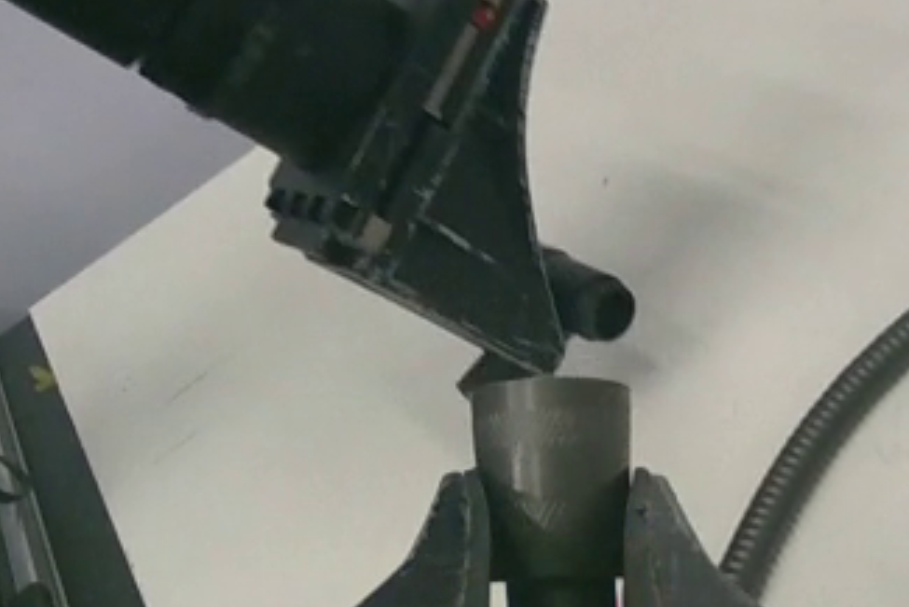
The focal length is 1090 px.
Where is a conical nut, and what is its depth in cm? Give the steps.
Pixel: (549, 465)
Endpoints: (549, 379), (549, 577)
Span in pixels = 577 - 379 = 198 px
True span ≈ 2.5 cm
Distance = focal length * true span / span in pixels = 1090 * 2.5 / 198 = 13.8 cm
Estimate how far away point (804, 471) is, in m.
0.34
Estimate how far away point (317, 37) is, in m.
0.29
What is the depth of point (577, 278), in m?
0.37
